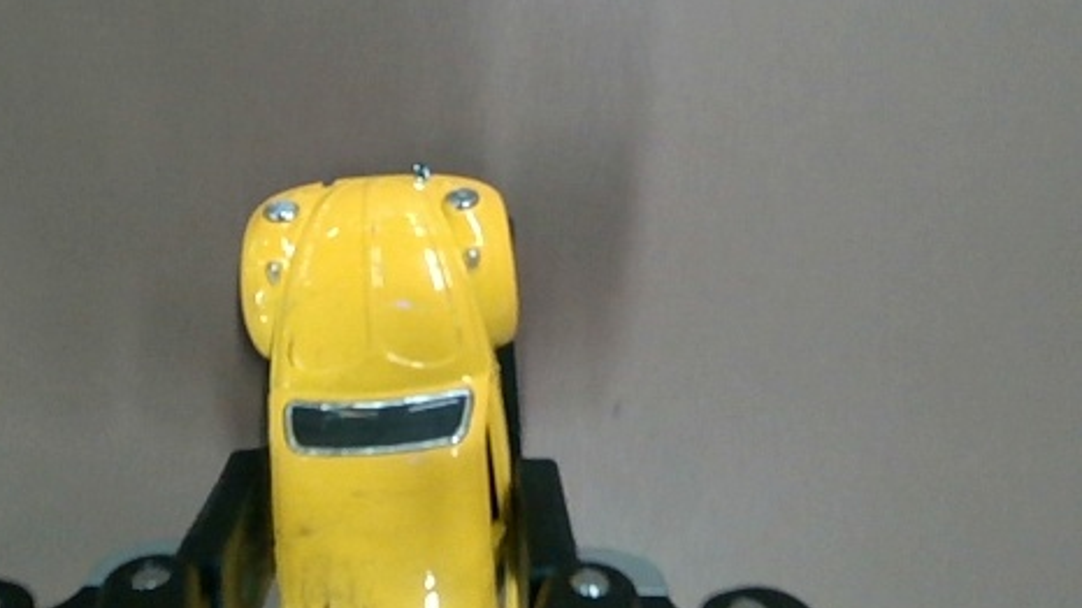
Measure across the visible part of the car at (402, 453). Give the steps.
Physical size ≈ 3.8 cm
Edge pixels: (270, 466), (515, 443)
Apparent size = √((515 - 270)² + (466 - 443)²) = 246 px
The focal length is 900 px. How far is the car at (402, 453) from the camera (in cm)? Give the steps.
Distance = focal length × physical size / apparent size = 900 × 3.8 / 246 = 13.9 cm
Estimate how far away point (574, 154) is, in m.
0.173
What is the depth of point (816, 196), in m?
0.174
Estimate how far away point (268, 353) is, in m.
0.145
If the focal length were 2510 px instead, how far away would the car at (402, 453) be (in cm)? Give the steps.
Distance = focal length × physical size / apparent size = 2510 × 3.8 / 246 = 38.8 cm
